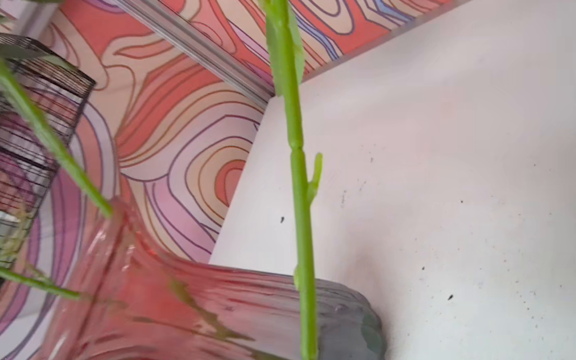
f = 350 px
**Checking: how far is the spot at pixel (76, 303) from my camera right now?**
0.157 metres

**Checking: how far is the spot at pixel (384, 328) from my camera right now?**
0.275 metres

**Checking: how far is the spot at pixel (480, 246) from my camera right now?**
0.241 metres

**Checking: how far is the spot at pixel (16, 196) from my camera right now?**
0.528 metres

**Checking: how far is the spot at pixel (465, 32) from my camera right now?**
0.346 metres

